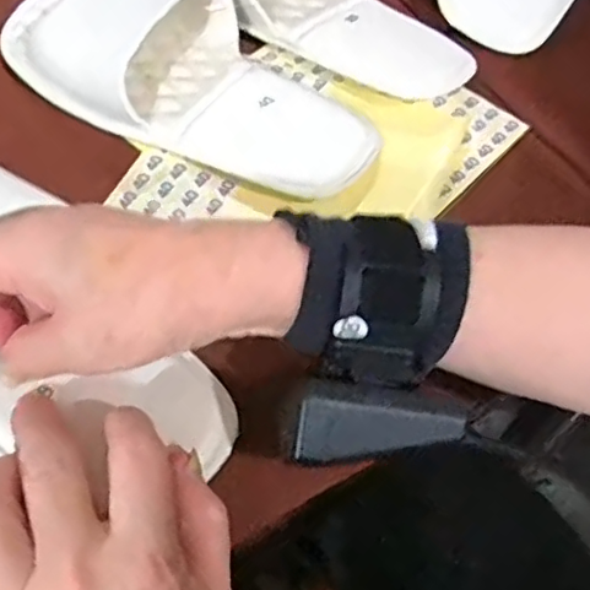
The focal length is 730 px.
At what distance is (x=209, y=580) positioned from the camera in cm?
25.2

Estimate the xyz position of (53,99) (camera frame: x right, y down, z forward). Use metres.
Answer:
(-0.134, -0.108, 0.405)

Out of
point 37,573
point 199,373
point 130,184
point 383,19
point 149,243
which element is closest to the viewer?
point 37,573

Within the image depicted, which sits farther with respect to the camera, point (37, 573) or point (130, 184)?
point (130, 184)

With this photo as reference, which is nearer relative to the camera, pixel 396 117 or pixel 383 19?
pixel 396 117

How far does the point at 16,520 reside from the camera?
238mm

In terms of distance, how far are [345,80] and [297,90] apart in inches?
1.27

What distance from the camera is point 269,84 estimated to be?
0.41 meters

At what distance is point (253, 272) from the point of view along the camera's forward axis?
25.8 cm

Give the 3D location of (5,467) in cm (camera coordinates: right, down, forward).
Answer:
(-9.8, 5.9, 25.0)

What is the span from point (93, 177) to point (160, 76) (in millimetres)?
76

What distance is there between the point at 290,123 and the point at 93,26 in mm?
119

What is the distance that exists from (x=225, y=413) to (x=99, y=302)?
0.248ft

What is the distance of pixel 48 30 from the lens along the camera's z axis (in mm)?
409

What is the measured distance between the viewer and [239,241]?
0.850 feet

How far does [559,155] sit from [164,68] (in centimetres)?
23.3

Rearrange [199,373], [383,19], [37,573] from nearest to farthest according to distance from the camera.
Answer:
[37,573], [199,373], [383,19]

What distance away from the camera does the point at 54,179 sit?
378 mm

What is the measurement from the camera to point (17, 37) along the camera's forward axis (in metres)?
0.42

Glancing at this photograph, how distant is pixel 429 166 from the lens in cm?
39.4

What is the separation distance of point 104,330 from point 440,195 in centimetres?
20.5

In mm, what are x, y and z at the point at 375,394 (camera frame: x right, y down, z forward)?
(30, 37, 272)

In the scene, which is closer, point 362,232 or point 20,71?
point 362,232
